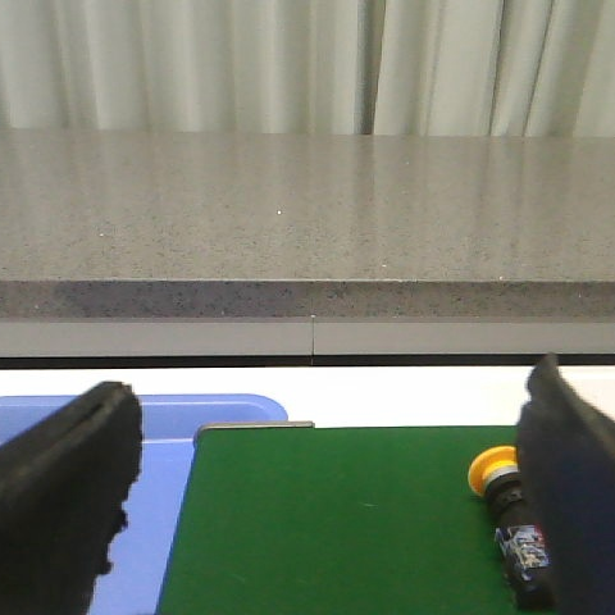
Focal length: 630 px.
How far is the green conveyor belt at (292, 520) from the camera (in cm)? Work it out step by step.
Physical size ≈ 17.2 cm
Opposite edges: (181, 520), (488, 520)
Size in the image = 488 - 181 = 307 px
Distance = focal length * physical size / size in the image = 630 * 17.2 / 307 = 35.3 cm
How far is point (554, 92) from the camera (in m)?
1.104
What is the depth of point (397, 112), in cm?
112.1
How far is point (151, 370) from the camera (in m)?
0.609
